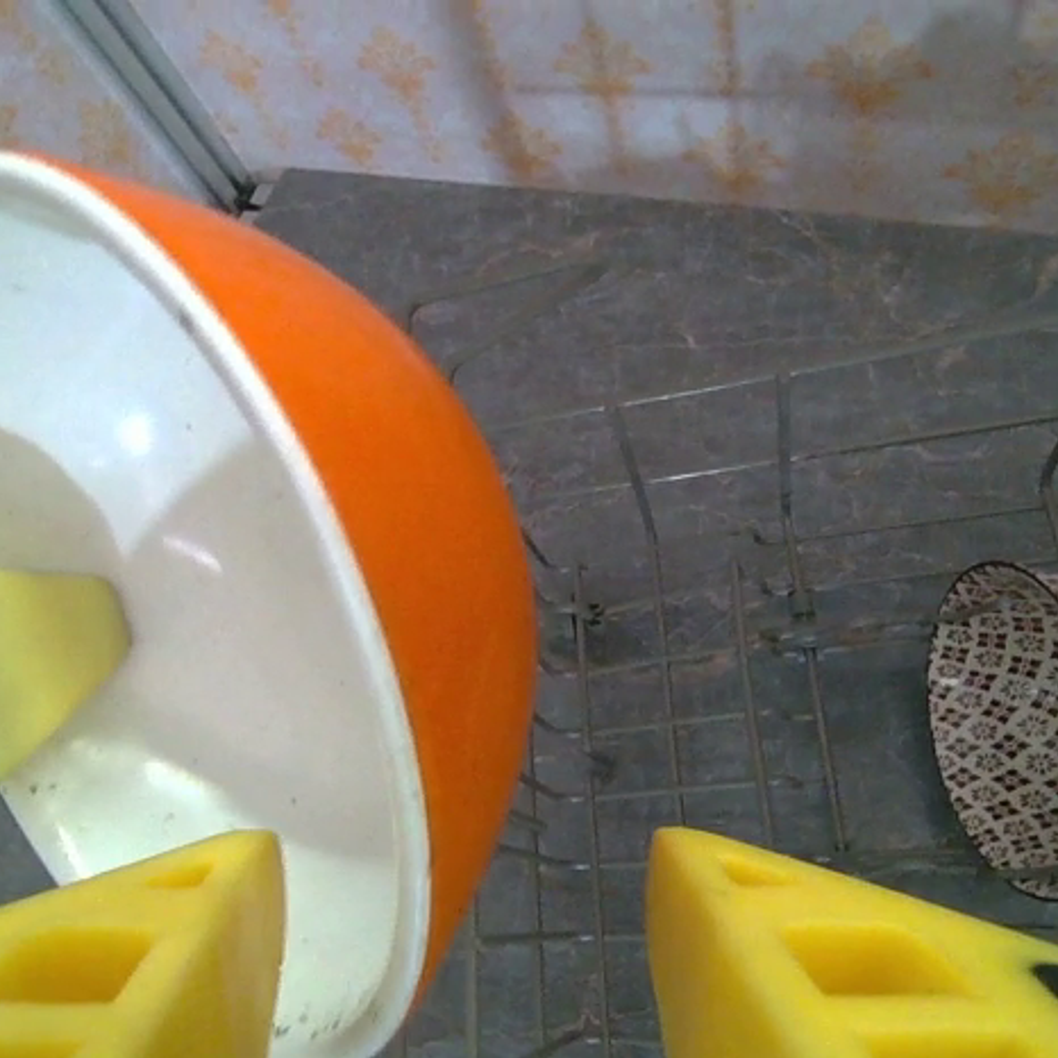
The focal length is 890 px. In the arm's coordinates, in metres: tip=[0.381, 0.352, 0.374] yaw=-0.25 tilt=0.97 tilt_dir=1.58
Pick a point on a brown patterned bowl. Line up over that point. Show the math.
Brown patterned bowl: pixel (1045, 727)
Spot straight below the gripper: (466, 871)
Gap right in the picture ~ 0.131 m
Gap up in the picture ~ 0.082 m
Picture right, in the arm's axes = (cos(yaw), sin(yaw)) = (cos(-0.25), sin(-0.25)) = (0.969, -0.247)
Picture up, in the arm's axes = (-sin(yaw), cos(yaw)) = (0.247, 0.969)
Move = gap right * picture right + gap up * picture up = 0.131 * (0.969, -0.247) + 0.082 * (0.247, 0.969) = (0.147, 0.047) m
Target = tip + move = (0.381, 0.352) + (0.147, 0.047) = (0.528, 0.399) m
Length of the move = sqrt(0.147**2 + 0.047**2) = 0.154 m
Lined up before moving (within 0.02 m)? 0.154 >= 0.02, so no
